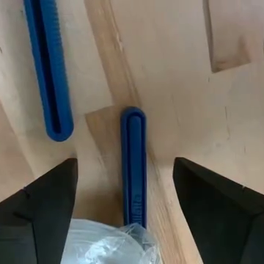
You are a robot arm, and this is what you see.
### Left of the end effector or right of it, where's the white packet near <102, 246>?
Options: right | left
left

